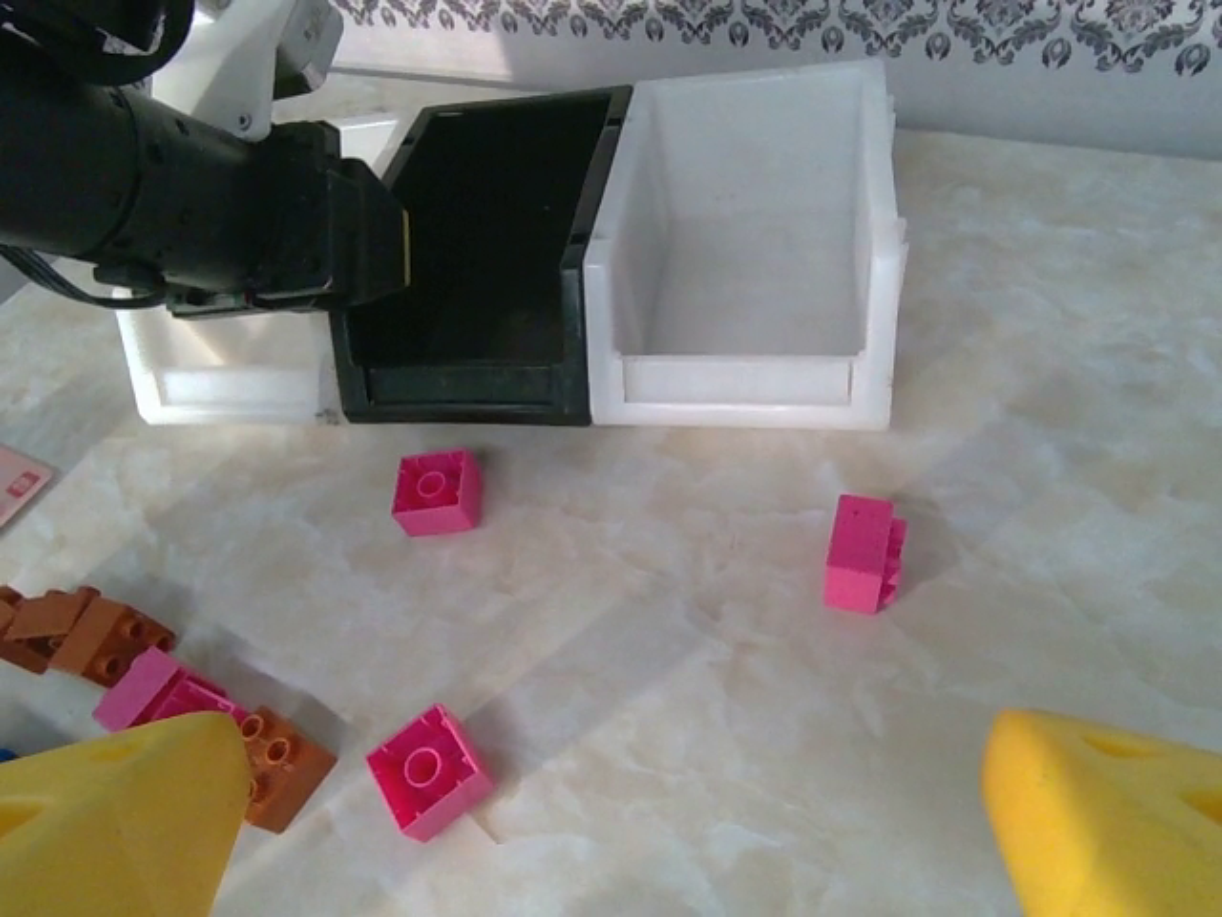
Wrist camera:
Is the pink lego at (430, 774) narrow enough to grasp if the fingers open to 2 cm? no
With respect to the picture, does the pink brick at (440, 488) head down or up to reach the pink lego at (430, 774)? down
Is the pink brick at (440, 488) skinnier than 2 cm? no
